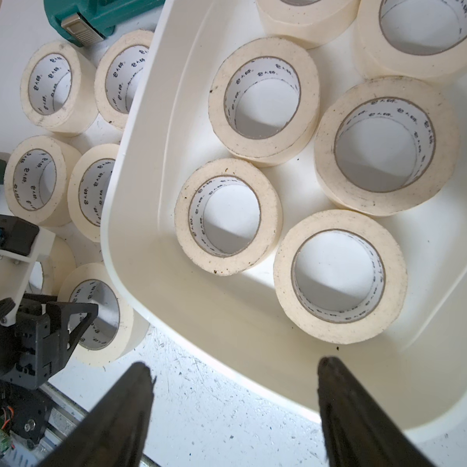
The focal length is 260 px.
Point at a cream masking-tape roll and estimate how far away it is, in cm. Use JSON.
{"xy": [269, 59], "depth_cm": 27.0}
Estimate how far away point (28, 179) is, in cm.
38.5
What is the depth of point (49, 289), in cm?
34.5
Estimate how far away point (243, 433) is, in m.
0.29
